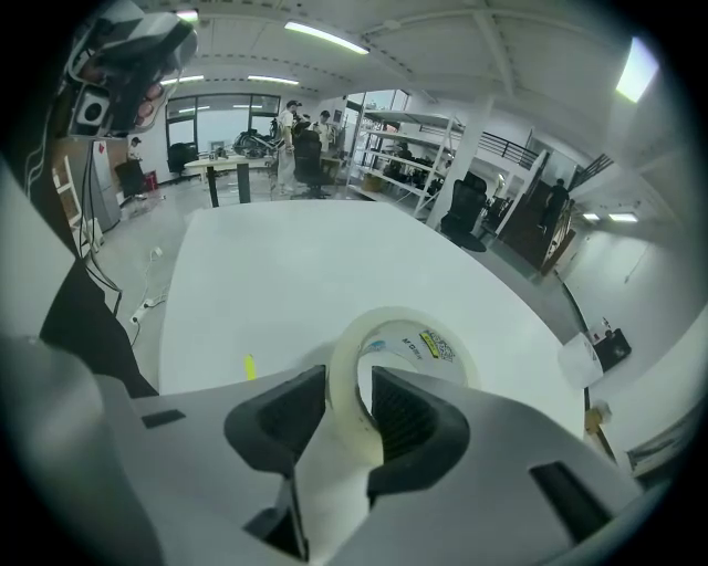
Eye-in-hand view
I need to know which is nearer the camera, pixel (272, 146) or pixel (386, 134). pixel (272, 146)
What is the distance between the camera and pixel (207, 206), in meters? 2.05
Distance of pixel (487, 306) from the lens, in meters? 0.25
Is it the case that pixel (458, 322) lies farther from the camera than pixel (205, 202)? No.
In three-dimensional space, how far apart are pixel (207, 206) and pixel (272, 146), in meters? 1.77
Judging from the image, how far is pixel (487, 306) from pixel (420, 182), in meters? 3.30
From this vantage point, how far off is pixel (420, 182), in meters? 2.72
